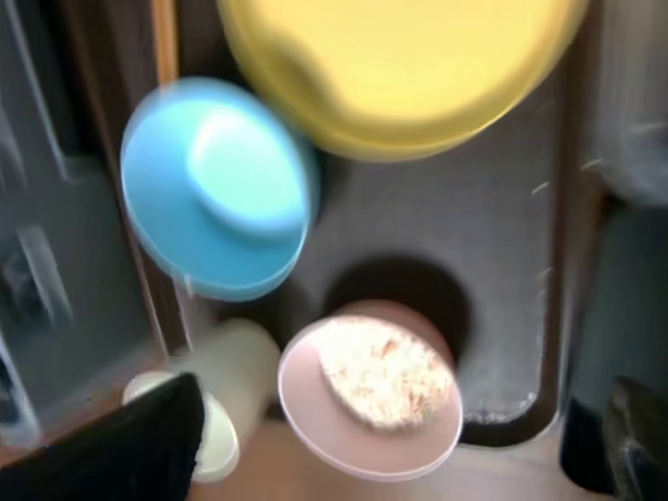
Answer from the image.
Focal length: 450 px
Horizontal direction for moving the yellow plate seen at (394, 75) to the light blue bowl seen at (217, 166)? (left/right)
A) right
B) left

B) left

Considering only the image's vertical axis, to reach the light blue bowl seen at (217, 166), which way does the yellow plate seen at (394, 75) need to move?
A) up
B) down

B) down

